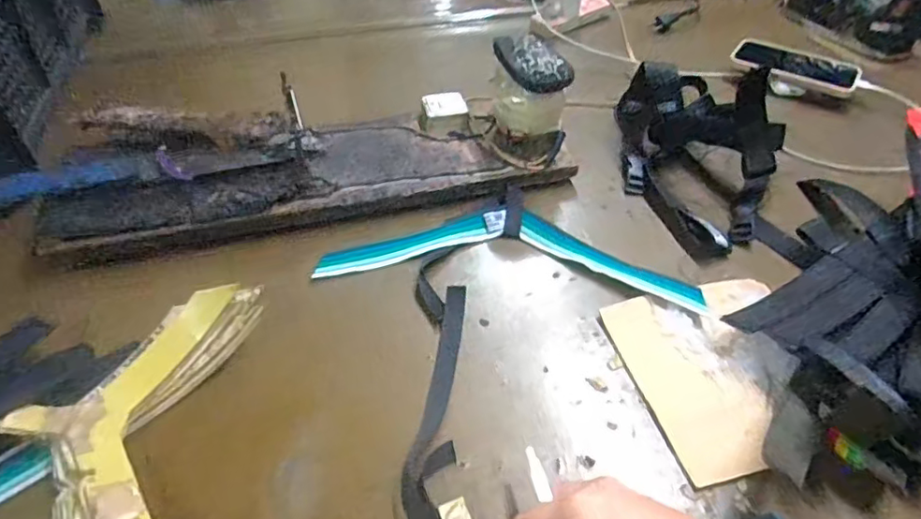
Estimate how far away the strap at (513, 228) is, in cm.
53.1
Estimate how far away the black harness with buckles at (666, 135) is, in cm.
55.9
